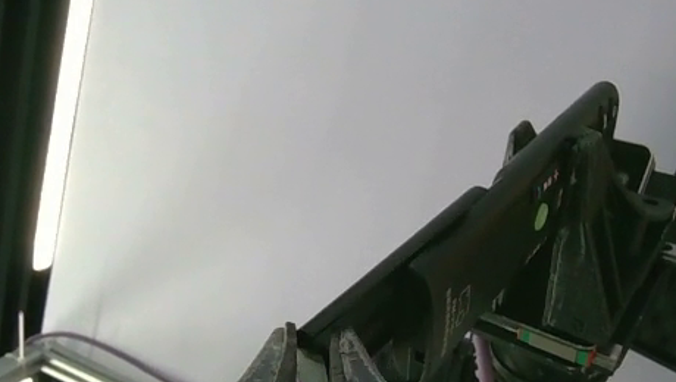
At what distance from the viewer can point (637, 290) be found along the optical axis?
0.266 m

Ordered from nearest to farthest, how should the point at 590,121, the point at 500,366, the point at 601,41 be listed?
the point at 590,121 → the point at 500,366 → the point at 601,41

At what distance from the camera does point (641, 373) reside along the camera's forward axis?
0.683 metres

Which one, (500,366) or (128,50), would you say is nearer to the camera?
(500,366)

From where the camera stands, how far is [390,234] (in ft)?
2.453

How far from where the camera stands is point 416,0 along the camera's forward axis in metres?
0.697

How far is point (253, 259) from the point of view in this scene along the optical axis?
810 millimetres

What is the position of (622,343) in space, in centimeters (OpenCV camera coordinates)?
(11.2, 6.0, 24.5)

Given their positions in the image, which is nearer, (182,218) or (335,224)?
(335,224)

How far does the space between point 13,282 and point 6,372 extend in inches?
73.63

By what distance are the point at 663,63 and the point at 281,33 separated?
0.404 meters

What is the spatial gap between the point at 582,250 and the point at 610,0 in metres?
0.500

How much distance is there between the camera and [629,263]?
0.256m

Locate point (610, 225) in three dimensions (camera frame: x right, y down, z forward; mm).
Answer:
(101, 13, 236)

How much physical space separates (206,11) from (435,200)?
13.84 inches

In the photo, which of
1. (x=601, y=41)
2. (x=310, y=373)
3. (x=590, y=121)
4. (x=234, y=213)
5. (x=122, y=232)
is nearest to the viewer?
(x=310, y=373)

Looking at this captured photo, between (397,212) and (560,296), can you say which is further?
(397,212)

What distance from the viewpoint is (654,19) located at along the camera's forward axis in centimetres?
63.1

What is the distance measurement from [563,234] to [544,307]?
36mm

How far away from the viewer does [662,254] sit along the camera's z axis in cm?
28.4

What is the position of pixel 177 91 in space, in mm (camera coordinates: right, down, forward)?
(-201, -122, 803)

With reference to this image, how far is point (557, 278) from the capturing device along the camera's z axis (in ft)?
0.756

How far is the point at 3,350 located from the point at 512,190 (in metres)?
2.848
